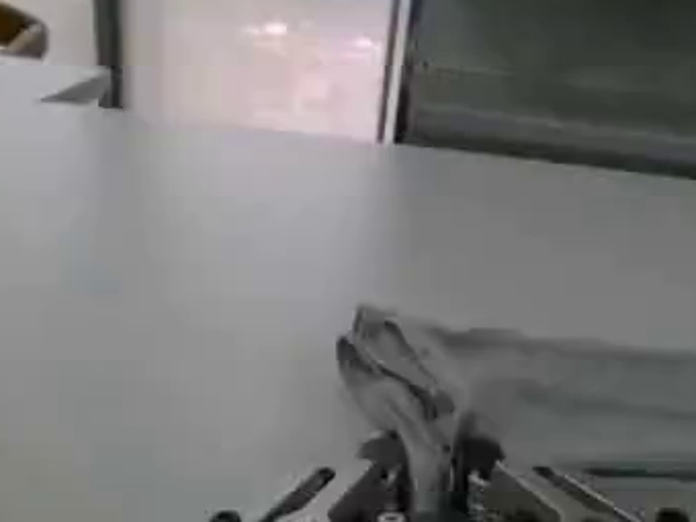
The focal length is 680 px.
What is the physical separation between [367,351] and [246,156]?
307mm

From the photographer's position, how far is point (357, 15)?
1.654 meters

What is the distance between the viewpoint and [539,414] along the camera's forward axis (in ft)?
0.810

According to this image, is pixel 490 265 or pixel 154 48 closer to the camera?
pixel 490 265

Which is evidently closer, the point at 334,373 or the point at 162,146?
the point at 334,373

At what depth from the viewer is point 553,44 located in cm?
145.6

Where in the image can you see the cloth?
[406,383]

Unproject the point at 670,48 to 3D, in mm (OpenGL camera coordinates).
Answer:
(705, 464, -1448)

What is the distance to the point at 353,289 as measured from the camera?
33.5cm

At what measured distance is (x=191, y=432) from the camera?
225 millimetres

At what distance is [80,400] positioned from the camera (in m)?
0.236

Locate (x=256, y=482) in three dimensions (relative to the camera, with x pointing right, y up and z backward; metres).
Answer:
(-0.028, -0.068, -0.207)

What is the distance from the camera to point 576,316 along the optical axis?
33.0 cm

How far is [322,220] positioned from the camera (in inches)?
16.69

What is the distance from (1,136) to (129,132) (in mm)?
93

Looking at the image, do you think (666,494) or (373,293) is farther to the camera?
(373,293)

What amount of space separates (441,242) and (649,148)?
2.947 feet

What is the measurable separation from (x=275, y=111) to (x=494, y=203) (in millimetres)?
1350
